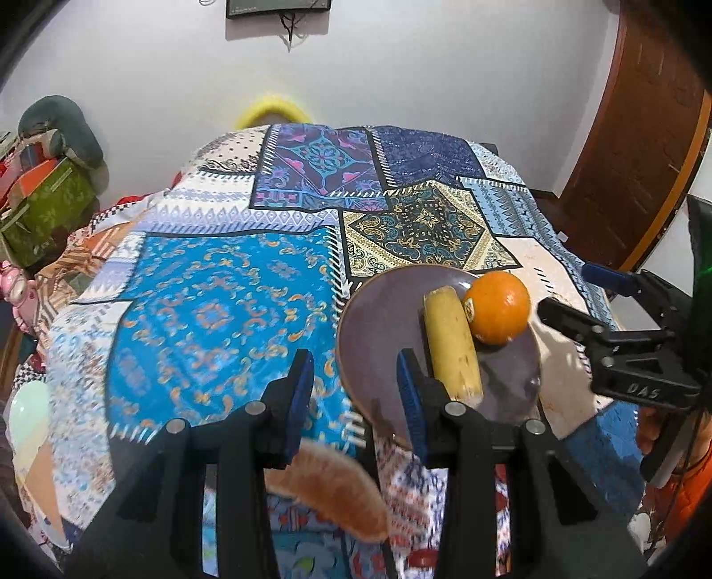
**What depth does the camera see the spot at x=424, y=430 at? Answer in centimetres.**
About 7 centimetres

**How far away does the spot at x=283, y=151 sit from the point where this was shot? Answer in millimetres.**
About 397 millimetres

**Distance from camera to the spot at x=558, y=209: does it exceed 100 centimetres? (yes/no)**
Yes

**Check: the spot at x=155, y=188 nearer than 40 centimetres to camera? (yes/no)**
No

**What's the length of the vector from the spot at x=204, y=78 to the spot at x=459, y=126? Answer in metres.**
About 1.26 metres

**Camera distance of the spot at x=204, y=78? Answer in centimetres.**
About 74 centimetres

